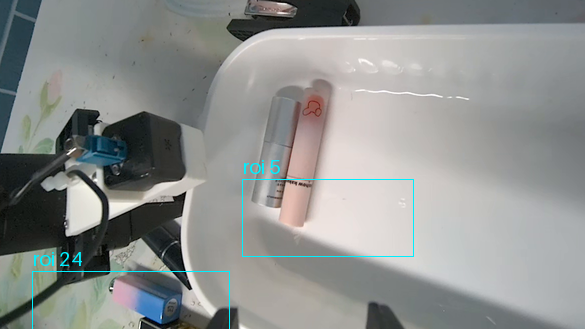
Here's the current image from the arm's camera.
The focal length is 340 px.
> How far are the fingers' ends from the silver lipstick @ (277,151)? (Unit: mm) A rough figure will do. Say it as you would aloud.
One hundred fifty-six millimetres
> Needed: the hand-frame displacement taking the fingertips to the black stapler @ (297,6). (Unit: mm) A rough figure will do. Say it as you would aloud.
Two millimetres to the right; fifty-one millimetres up; two hundred one millimetres forward
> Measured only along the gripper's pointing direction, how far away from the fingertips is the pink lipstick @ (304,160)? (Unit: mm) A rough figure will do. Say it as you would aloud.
One hundred forty-one millimetres
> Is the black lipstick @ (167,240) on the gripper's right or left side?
Left
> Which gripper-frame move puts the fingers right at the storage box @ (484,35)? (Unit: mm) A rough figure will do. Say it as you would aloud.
Ninety millimetres to the right; fifty-two millimetres up; one hundred millimetres forward
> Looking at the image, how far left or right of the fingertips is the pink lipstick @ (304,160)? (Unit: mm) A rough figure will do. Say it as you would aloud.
Seven millimetres to the right
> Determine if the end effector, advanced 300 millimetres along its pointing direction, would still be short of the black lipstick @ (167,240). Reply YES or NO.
NO
